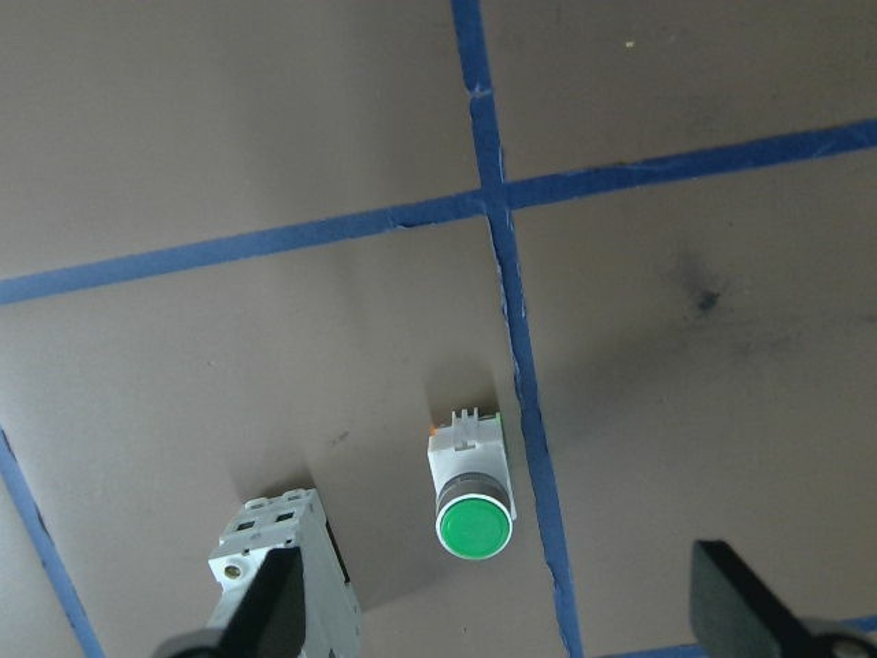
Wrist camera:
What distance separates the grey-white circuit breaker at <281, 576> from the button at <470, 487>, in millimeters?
105 mm
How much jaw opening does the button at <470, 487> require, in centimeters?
3.0 cm
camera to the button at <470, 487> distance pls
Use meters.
0.225 m
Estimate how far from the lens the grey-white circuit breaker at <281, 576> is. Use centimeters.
12.9 cm
